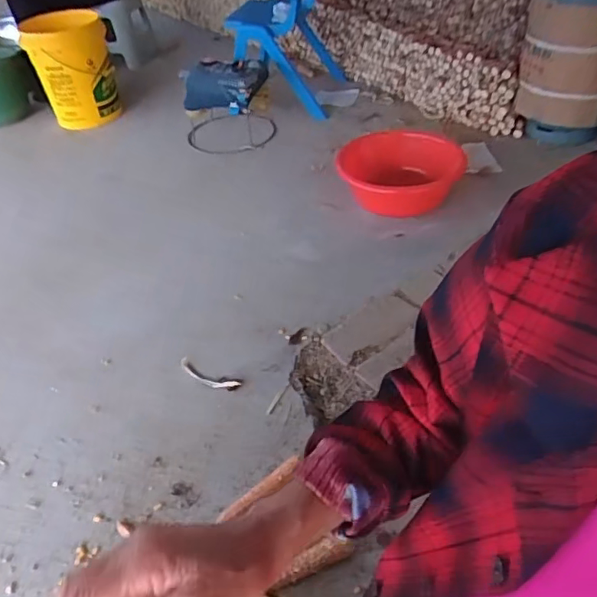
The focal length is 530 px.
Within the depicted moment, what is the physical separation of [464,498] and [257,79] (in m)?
1.822

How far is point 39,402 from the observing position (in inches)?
43.74

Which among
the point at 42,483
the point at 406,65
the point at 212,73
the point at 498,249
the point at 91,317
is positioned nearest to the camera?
the point at 498,249

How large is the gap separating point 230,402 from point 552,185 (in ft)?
2.979

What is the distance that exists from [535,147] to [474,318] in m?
1.834

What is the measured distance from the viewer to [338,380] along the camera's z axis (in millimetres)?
1120

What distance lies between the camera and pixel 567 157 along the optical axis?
1851mm

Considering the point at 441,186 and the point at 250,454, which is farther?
the point at 441,186

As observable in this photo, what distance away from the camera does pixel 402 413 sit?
38.9 centimetres

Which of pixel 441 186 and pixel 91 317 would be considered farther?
pixel 441 186

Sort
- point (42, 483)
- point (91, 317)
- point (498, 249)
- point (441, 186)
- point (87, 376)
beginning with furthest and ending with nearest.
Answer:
point (441, 186) → point (91, 317) → point (87, 376) → point (42, 483) → point (498, 249)

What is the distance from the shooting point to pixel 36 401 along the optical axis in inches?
43.80

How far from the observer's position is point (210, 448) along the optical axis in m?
1.001

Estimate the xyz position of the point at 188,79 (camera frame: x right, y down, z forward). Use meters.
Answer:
(-0.357, -0.710, 1.722)

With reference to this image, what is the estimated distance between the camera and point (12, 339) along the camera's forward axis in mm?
1256

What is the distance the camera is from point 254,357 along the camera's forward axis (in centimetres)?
117.6

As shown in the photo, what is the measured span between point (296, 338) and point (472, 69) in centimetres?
143.7

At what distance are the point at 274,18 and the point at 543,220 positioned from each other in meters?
2.209

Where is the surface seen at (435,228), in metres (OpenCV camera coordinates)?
(0.388, -0.198, 1.498)

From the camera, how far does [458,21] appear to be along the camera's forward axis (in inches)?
89.57

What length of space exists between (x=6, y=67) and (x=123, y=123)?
0.485 meters

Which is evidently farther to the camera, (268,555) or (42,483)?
(42,483)

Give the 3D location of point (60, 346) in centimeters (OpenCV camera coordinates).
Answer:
(-55.2, 11.1, 122.8)
